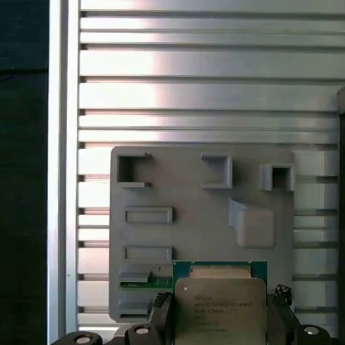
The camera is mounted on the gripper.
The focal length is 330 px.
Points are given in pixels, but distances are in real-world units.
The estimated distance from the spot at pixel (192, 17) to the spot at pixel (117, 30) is 92 millimeters.
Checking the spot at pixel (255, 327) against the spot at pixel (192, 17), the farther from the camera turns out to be the spot at pixel (192, 17).
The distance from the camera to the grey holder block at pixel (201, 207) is 386 millimeters.
